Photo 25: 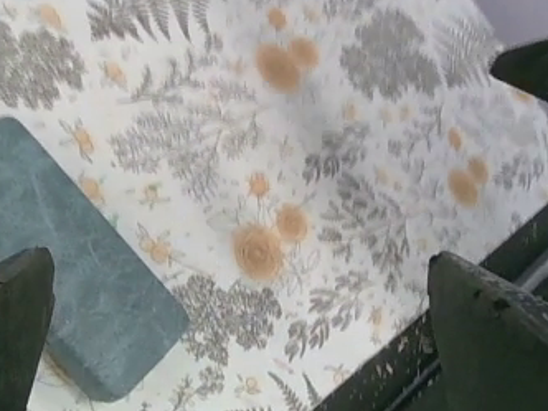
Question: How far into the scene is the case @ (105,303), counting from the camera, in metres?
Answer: around 0.344 m

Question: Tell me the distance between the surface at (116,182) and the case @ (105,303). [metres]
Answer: around 0.099 m

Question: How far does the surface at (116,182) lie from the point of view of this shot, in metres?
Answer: around 0.415 m

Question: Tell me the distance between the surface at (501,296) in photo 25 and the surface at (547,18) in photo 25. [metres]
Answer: around 0.763 m

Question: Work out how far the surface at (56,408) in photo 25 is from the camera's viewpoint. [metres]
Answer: around 0.344 m

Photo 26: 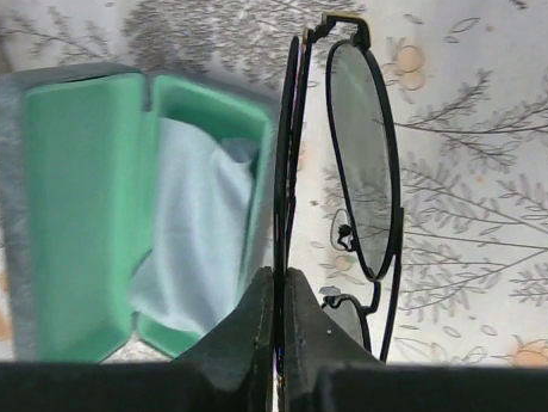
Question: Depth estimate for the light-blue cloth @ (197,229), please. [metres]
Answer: around 0.225 m

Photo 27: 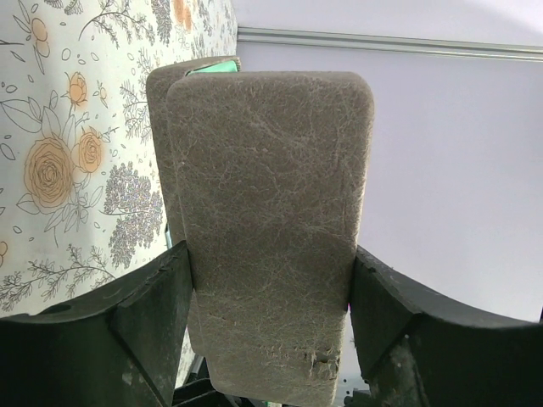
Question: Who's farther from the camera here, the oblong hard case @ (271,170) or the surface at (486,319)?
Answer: the oblong hard case @ (271,170)

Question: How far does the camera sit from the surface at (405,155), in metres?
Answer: around 0.913 m

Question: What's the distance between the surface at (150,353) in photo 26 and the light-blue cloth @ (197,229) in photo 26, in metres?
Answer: around 0.125 m

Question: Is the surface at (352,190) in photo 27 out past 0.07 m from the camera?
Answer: yes

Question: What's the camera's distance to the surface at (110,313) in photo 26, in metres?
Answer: around 0.268 m

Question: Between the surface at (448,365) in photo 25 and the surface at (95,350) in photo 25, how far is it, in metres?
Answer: around 0.238 m

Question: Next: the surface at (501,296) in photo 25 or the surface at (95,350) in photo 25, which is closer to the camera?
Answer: the surface at (501,296) in photo 25

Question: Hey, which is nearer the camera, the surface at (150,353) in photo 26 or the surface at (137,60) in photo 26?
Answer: the surface at (137,60) in photo 26

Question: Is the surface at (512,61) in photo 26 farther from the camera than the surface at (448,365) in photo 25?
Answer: yes

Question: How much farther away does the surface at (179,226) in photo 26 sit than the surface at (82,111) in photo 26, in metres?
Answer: around 0.036 m

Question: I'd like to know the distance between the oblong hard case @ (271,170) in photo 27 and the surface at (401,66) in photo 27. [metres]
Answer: around 0.929 m

